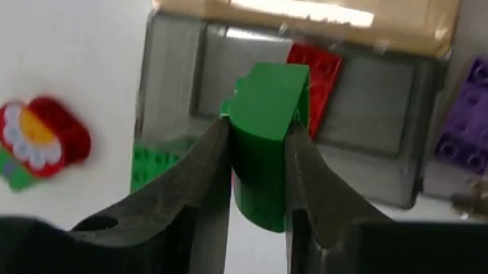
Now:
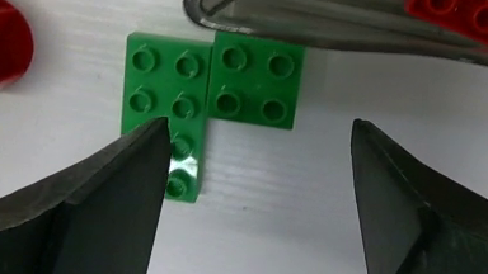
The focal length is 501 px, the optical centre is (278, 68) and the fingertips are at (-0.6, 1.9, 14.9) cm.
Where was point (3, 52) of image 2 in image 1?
[74, 148]
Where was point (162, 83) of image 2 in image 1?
[148, 166]
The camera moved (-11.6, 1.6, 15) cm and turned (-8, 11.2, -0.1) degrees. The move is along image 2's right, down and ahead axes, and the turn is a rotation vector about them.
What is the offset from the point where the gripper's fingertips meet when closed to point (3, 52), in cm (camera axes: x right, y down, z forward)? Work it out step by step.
Match in image 1: (74, 148)
Lens distortion: small
With the camera's turn undone = (74, 148) rotated by (8, -11.2, 0.1) degrees = (-48, 81)
Disparity in x = -48 − 3 = -51 px
Pixels from centre = -48 − 278 = -326 px
Depth = (focal length × move right − pixels from centre × move ahead) / disparity = (501 × (-11.6) − (-326) × 15) / (-51) = (-5811.6 − (-4890)) / (-51) = -921.6 / (-51) = 18.1 cm
Right of the camera = (x − centre x) × depth / focal length = (3 − 278) × 18.1 / 501 = -9.9 cm
Down from the camera = (y − centre y) × depth / focal length = (52 − 68) × 18.1 / 501 = -0.6 cm
From the fingertips = (right, down, depth) − fingertips = (-9.9, -0.6, 18.1) − (-0.6, 1.9, 14.9) = (-9.3, -2.5, 3.2) cm
Between the fingers? no
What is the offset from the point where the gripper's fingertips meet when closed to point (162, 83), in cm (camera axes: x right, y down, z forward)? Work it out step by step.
Match in image 1: (148, 166)
Lens distortion: small
With the camera's turn undone = (148, 166) rotated by (8, -11.2, 0.1) degrees = (40, 99)
Disparity in x = 40 − 162 = -122 px
Pixels from centre = 40 − 278 = -238 px
Depth = (focal length × move right − pixels from centre × move ahead) / disparity = (501 × (-11.6) − (-238) × 15) / (-122) = (-5811.6 − (-3570)) / (-122) = -2241.6 / (-122) = 18.4 cm
Right of the camera = (x − centre x) × depth / focal length = (162 − 278) × 18.4 / 501 = -4.3 cm
Down from the camera = (y − centre y) × depth / focal length = (83 − 68) × 18.4 / 501 = 0.6 cm
From the fingertips = (right, down, depth) − fingertips = (-4.3, 0.6, 18.4) − (-0.6, 1.9, 14.9) = (-3.7, -1.3, 3.5) cm
Between the fingers? no
